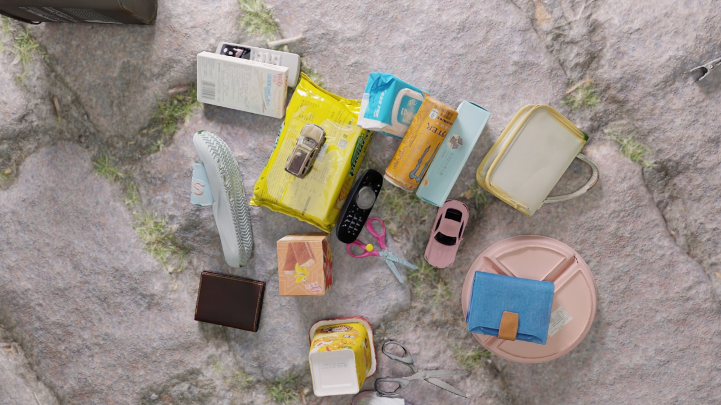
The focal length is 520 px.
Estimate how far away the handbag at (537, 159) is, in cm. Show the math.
Endpoints: (572, 122), (510, 205)
Actual span: about 17.2 cm
Apparent span = sqrt((572 - 510)^2 + (205 - 122)^2) = 104 px
Depth = focal length * actual span / apparent span = 520 * 17.2 / 104 = 86.0 cm
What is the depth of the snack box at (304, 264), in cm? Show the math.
Endpoints: (304, 233), (304, 295)
Actual span: about 10.8 cm
Apparent span = 295 - 233 = 62 px
Depth = focal length * actual span / apparent span = 520 * 10.8 / 62 = 90.6 cm
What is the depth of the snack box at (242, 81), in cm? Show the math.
Endpoints: (197, 75), (287, 93)
Actual span: about 15.8 cm
Apparent span = sqrt((287 - 197)^2 + (93 - 75)^2) = 92 px
Depth = focal length * actual span / apparent span = 520 * 15.8 / 92 = 89.3 cm
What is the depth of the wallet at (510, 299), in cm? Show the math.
Endpoints: (469, 302), (550, 314)
Actual span: about 13.8 cm
Apparent span = sqrt((550 - 469)^2 + (314 - 302)^2) = 82 px
Depth = focal length * actual span / apparent span = 520 * 13.8 / 82 = 87.5 cm
